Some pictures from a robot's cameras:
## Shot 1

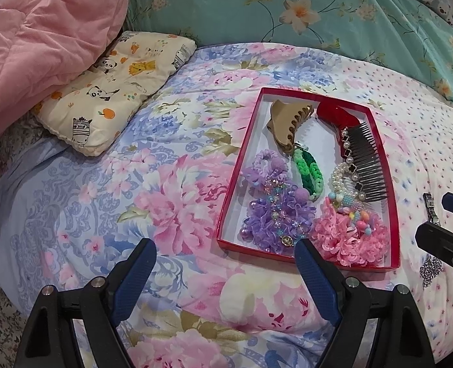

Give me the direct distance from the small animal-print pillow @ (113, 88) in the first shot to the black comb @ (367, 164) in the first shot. About 49.9 cm
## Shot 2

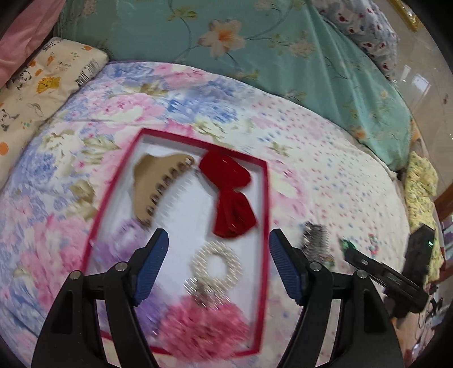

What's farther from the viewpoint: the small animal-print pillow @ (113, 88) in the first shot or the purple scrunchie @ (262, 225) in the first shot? The small animal-print pillow
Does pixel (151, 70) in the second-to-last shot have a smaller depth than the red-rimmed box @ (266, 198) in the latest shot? Nope
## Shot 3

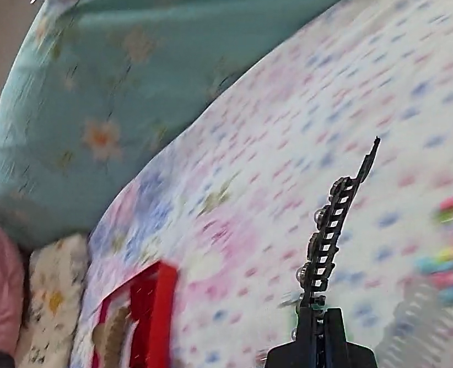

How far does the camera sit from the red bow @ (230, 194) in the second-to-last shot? About 23.7 cm
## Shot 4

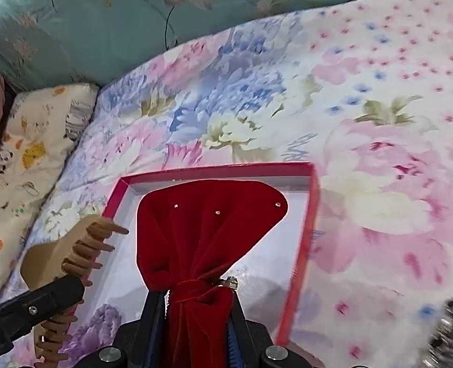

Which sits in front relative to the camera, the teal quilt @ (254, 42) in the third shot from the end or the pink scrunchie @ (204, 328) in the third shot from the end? The pink scrunchie
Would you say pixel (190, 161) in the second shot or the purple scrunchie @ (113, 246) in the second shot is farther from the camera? Pixel (190, 161) in the second shot
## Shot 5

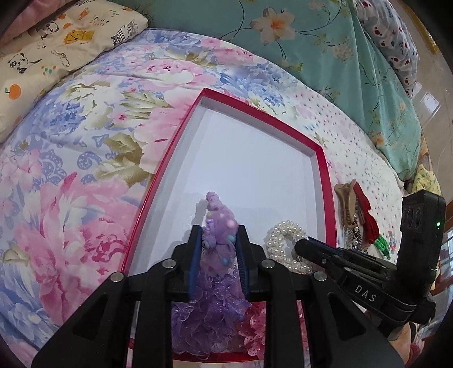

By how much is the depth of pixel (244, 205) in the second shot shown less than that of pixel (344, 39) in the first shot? 12.0 cm
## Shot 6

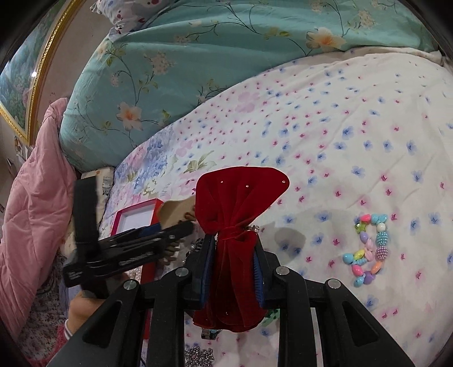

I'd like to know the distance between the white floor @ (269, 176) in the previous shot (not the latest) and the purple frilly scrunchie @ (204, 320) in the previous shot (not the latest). About 17.3 cm
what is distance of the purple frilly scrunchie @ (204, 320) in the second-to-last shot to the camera About 9.2 cm
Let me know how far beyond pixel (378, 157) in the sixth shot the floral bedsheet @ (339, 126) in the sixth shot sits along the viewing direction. About 5.2 cm
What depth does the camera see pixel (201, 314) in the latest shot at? About 9.1 cm
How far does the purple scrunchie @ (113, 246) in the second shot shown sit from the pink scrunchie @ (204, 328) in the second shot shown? About 13.0 cm
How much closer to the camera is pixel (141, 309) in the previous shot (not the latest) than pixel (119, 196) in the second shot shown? 15.6 cm
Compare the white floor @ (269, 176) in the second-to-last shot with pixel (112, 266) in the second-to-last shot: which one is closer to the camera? Pixel (112, 266) in the second-to-last shot
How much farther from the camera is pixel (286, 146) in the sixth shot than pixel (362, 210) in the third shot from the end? 5.3 cm
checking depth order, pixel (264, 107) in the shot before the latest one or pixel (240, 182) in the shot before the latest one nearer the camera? Pixel (240, 182) in the shot before the latest one
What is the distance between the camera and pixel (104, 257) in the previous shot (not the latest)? About 10.9 cm
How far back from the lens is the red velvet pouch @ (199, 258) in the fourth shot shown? About 12.5 cm
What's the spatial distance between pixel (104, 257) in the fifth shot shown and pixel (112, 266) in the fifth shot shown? About 1.1 cm
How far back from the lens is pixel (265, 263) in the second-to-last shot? About 7.7 cm
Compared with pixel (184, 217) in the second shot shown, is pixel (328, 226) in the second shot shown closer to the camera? Nope
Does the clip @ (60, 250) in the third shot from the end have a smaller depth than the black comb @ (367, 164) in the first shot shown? Yep
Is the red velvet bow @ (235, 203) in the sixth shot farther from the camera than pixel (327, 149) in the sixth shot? Nope
